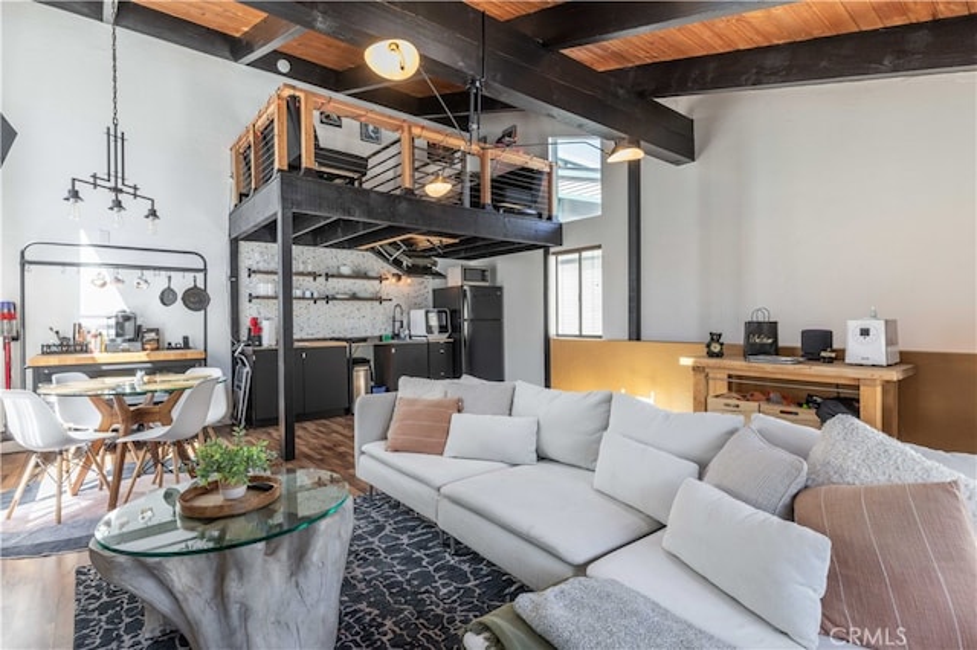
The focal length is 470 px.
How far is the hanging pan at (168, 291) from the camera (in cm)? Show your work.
Endpoints: (168, 275), (168, 306)
Actual size ≈ 37.8 cm
Size in the image = 306 − 275 = 31 px
Distance = focal length × actual size ÷ size in the image = 470 × 37.8 ÷ 31 = 573.1 cm
